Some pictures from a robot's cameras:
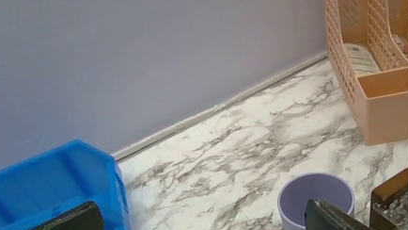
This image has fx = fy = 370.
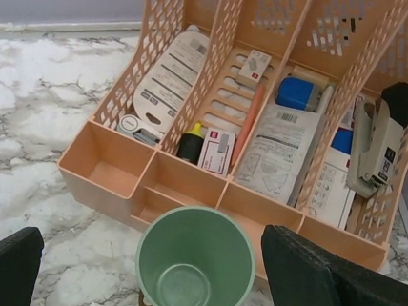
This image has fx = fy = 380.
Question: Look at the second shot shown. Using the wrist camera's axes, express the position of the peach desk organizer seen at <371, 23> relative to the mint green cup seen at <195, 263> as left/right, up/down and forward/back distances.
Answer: 20.9 cm right; 27.0 cm up; 4.5 cm forward

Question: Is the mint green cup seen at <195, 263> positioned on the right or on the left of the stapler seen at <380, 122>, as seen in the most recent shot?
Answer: Left

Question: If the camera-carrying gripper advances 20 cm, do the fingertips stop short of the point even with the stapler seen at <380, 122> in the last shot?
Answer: Yes

